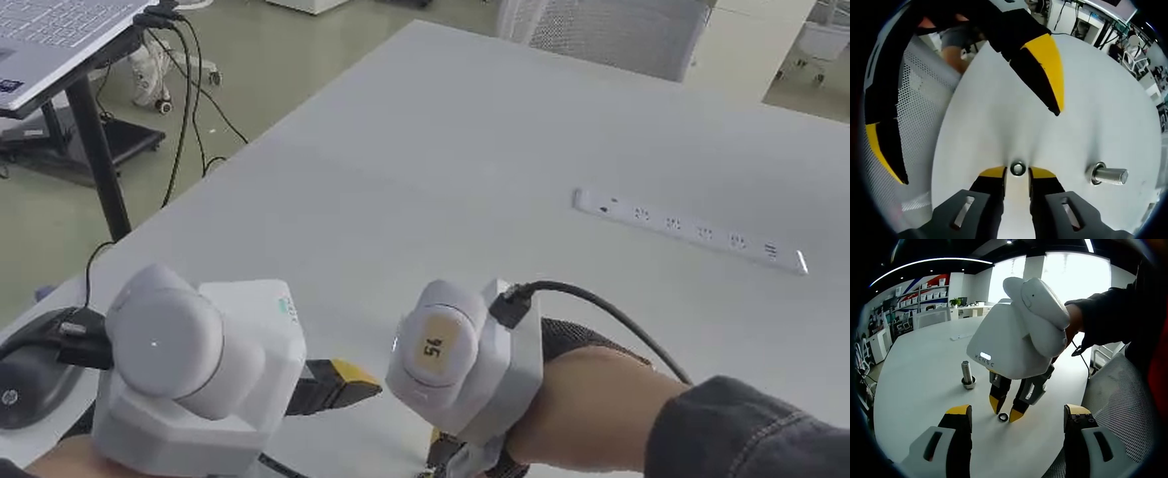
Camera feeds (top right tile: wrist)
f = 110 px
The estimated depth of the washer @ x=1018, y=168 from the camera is 123 mm.
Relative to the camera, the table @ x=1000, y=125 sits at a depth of 141 mm.
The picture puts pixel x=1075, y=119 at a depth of 141 mm.
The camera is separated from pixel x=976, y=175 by 122 mm.
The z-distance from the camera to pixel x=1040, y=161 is 126 mm.
